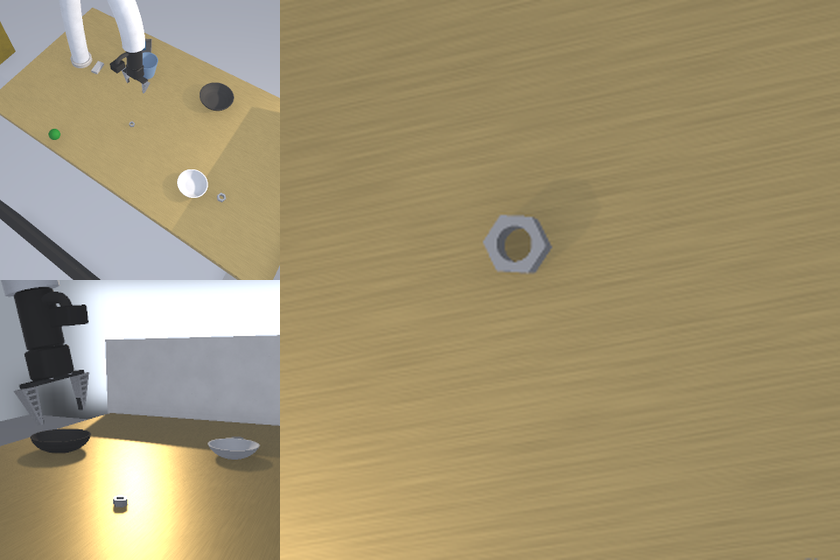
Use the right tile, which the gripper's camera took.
depth from camera for the nut at column 501, row 235
=> roughly 25.4 centimetres
What distance is pixel column 424, row 329 from the camera at?
=> roughly 26.6 centimetres
What distance is pixel column 704, row 253 from the camera at?
=> roughly 24.6 centimetres
Find the depth of pixel column 507, row 120.
=> roughly 26.1 centimetres
What distance is pixel column 815, row 85 from the camera at?
=> roughly 24.0 centimetres
